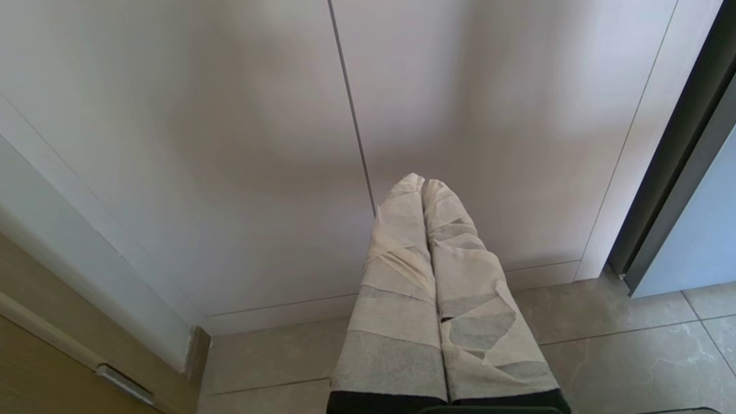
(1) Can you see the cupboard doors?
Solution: Yes.
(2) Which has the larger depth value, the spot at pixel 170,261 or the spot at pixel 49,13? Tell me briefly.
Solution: The farther one is the spot at pixel 170,261.
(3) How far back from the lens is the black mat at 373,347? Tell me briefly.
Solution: The camera can't see the black mat from here.
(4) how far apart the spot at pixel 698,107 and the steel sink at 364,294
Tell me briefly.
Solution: There isn't a steel sink in this view.
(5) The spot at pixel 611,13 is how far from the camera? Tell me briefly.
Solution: Approximately 591 mm.
